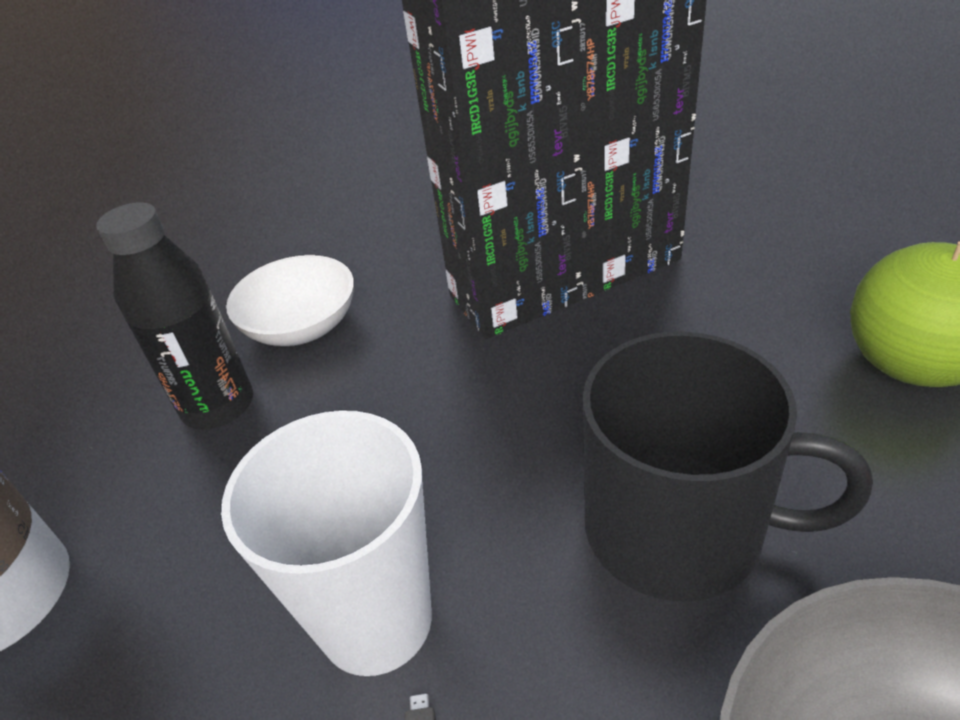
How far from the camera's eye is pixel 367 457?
0.323 m

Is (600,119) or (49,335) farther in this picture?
(49,335)

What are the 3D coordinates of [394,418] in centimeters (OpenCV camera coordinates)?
(-5.2, 3.6, 45.4)

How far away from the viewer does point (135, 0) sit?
1.198 meters

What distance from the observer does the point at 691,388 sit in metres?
0.370

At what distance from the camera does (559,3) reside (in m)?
0.382

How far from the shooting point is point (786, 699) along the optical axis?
294 millimetres

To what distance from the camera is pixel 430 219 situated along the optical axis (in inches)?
24.33

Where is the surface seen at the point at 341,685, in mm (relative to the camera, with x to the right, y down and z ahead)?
(-62, 147, 335)

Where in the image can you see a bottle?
[174, 319]

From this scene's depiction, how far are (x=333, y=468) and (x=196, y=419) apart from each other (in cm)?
17.0

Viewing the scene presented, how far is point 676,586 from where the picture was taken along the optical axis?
340mm

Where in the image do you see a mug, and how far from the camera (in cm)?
(696, 431), 38.8 cm

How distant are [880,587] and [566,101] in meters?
0.288

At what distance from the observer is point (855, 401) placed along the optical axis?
426 millimetres

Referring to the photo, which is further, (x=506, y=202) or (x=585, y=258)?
(x=585, y=258)

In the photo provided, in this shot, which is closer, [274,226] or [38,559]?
[38,559]

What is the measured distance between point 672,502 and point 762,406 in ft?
0.250

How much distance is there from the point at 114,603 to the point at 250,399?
14.5cm
